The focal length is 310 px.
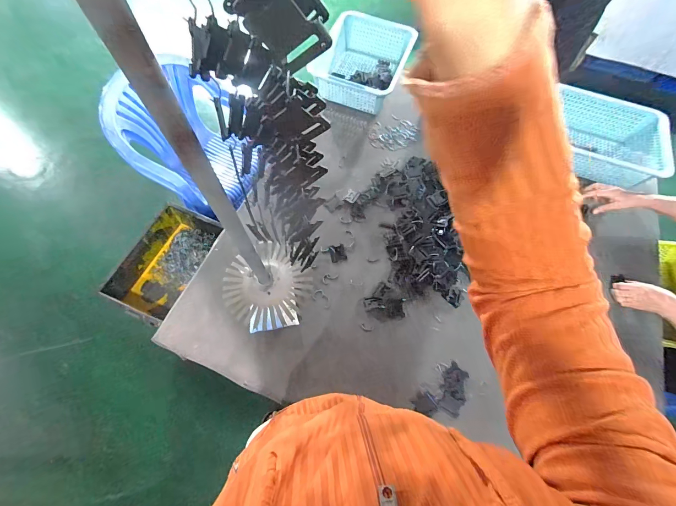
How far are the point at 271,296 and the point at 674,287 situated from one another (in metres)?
1.280

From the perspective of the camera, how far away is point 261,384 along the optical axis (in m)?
0.727

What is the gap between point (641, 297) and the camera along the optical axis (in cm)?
83.5

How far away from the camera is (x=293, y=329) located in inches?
31.18

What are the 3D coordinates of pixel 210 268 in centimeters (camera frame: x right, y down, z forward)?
(-36.2, 4.4, 87.5)

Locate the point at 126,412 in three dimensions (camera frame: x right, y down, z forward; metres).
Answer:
(-0.895, 0.678, 1.313)

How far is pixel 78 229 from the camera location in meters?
1.575

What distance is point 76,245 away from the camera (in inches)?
59.76

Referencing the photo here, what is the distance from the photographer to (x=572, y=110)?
3.573 feet

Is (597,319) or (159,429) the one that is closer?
(597,319)

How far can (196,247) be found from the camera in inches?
40.27

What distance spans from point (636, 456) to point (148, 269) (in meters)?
1.148

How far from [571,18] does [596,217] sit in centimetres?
57.2

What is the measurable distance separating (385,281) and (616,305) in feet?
2.160

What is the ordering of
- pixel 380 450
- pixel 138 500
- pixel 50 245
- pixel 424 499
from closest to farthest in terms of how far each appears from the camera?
pixel 424 499
pixel 380 450
pixel 138 500
pixel 50 245

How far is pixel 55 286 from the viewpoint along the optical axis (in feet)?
4.574

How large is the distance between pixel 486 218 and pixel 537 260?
4.8 centimetres

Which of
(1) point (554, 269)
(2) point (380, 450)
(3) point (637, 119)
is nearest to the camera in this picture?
(1) point (554, 269)

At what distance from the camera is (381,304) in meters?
0.822

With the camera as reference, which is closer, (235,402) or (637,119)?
(637,119)

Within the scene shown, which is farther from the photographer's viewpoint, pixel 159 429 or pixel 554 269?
pixel 159 429

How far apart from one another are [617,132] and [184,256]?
151.4 centimetres

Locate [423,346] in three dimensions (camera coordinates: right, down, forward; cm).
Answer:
(21.8, 23.8, 79.0)
